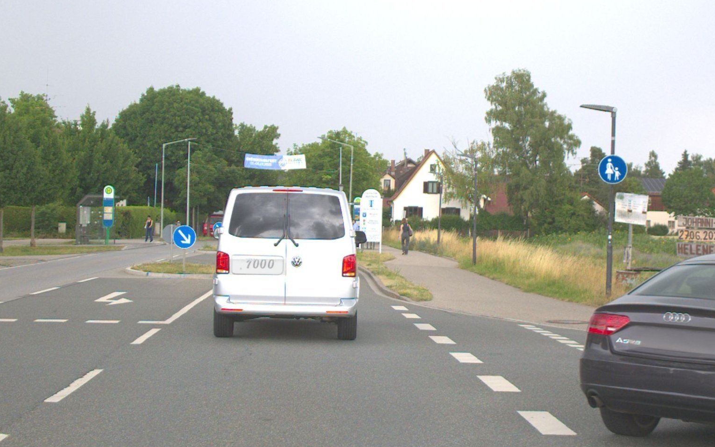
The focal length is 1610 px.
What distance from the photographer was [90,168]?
253 feet

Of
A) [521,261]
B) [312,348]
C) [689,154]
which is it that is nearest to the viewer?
[312,348]

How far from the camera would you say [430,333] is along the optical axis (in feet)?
73.2

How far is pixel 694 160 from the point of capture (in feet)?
109

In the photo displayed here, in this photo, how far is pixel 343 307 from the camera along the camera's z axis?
19.8m

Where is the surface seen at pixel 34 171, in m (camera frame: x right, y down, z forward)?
(-13.68, -2.18, 67.83)

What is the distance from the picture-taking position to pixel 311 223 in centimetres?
1986

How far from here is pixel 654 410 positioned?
10.3 m

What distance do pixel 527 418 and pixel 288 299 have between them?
7597mm

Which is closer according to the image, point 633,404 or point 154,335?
point 633,404

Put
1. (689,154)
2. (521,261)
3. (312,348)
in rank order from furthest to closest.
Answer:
(521,261), (689,154), (312,348)

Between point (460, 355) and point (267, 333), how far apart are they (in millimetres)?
3570

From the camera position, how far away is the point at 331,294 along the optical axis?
65.1ft

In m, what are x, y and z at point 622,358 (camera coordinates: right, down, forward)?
(1.73, 0.87, 10.52)

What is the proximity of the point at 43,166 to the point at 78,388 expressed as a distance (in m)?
55.6

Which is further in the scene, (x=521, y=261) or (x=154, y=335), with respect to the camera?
(x=521, y=261)

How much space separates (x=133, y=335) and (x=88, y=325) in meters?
1.79

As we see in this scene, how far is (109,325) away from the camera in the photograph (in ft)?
72.7

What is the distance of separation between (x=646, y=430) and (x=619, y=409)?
108 cm

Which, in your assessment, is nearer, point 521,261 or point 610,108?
point 610,108

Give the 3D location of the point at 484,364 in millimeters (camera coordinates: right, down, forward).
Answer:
(1364, 1505, 17272)

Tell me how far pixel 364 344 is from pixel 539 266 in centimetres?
2970

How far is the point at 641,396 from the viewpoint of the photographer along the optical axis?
10.3 m
